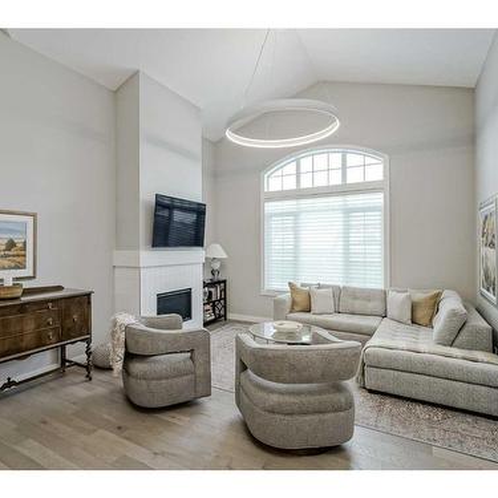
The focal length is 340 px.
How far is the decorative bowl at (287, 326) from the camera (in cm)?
320.9
